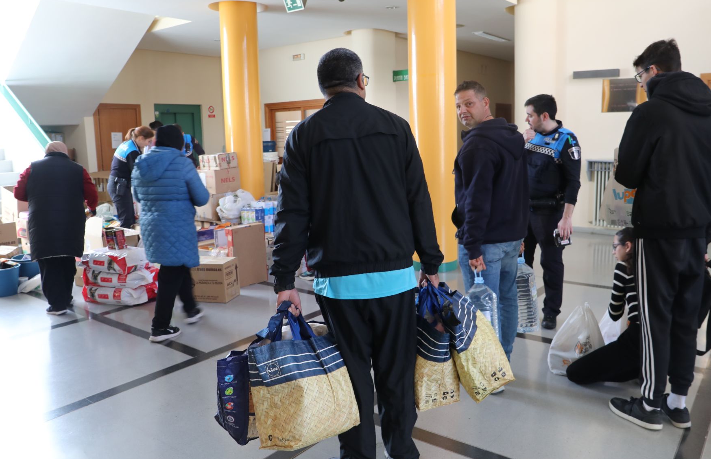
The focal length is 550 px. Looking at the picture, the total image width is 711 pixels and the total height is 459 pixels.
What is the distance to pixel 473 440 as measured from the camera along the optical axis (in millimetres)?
2388

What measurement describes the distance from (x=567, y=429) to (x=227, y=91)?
635 centimetres

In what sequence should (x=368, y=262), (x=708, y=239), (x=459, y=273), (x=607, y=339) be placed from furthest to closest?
(x=459, y=273) > (x=607, y=339) > (x=708, y=239) > (x=368, y=262)

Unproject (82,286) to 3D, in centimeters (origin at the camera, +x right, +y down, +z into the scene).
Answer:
(-265, 56, 534)

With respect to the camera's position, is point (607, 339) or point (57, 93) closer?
point (607, 339)

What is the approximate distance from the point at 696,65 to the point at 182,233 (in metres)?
6.55

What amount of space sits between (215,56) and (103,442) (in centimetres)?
1031

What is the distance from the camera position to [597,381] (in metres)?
2.88

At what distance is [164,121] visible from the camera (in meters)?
11.1

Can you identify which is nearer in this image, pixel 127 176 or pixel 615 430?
pixel 615 430

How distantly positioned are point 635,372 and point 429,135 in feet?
11.1

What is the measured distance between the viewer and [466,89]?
2673 millimetres

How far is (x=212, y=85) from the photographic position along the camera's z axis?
454 inches

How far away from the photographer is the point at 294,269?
6.23ft

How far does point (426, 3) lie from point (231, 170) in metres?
3.26

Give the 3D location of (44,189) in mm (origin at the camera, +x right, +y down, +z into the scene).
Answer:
(-2438, -316, 4322)

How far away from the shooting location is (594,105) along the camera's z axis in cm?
758

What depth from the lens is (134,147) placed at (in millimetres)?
6065

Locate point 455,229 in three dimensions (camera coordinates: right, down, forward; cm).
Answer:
(109, 0, 599)

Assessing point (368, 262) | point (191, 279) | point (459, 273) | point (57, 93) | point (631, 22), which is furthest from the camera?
point (57, 93)

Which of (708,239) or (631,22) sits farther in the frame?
(631,22)

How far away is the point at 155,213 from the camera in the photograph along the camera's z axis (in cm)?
370

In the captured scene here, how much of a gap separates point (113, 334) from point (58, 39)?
597 cm
